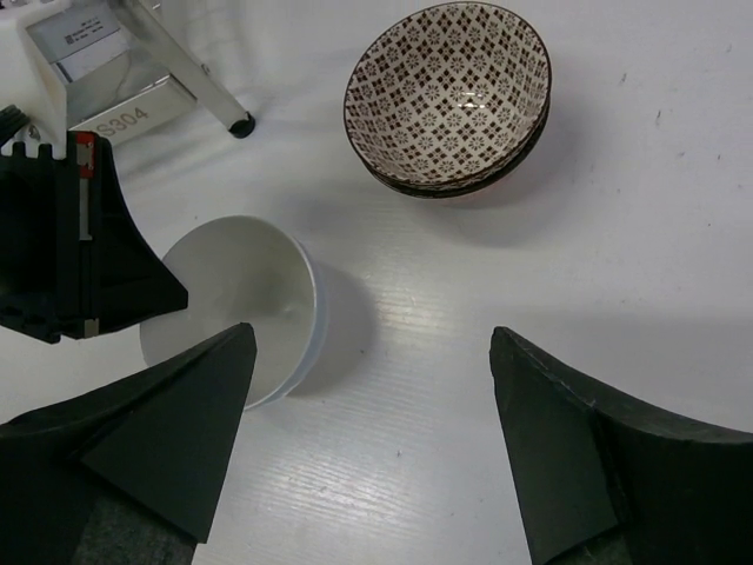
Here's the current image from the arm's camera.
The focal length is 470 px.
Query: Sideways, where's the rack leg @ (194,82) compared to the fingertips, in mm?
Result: 135 millimeters to the left
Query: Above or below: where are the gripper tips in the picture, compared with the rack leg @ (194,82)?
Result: below
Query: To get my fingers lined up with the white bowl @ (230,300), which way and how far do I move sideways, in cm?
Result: 10.9 centimeters to the left
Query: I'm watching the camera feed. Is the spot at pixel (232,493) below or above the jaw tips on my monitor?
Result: below
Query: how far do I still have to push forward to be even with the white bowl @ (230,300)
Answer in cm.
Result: 12.2 centimeters
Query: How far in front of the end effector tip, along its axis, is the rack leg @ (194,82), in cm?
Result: 23.9 centimeters
